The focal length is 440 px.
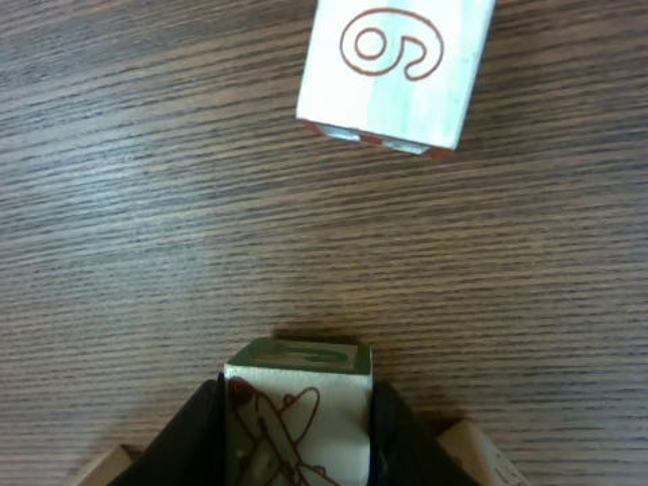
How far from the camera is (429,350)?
0.11 metres

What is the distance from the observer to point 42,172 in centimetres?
12.1

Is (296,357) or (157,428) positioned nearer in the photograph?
(296,357)

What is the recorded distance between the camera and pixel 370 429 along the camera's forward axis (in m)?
0.09

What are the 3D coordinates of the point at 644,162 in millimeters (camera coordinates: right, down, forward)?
(72, -18, 101)

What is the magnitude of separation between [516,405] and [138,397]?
105 mm

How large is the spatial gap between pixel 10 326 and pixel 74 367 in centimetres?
2.5

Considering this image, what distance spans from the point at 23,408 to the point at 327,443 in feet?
0.36

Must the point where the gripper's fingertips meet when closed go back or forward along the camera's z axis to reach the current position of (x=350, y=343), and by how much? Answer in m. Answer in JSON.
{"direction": "forward", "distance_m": 0.022}

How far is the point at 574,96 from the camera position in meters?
0.10

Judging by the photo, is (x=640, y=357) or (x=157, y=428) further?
(x=157, y=428)

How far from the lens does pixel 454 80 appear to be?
7.6 centimetres

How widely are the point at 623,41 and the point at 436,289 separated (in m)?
0.07

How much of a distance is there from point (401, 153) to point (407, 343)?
0.05m

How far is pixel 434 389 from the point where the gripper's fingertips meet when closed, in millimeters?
40

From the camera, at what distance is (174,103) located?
0.371 ft

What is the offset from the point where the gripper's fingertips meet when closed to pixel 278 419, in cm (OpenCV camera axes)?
(-0.3, 0.0, -0.8)

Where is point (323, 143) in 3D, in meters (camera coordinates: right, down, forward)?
(0.000, -0.025, 0.110)

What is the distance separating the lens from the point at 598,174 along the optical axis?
0.10m

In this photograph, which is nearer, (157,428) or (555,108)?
(555,108)

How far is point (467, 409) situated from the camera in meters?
0.12

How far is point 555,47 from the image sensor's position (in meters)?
0.10

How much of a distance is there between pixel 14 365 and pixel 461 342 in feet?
0.44

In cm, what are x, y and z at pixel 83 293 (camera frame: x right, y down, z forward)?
(-7.1, 1.5, 12.5)

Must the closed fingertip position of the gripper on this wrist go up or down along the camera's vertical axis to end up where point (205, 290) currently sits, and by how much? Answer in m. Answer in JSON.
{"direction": "up", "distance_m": 0.021}
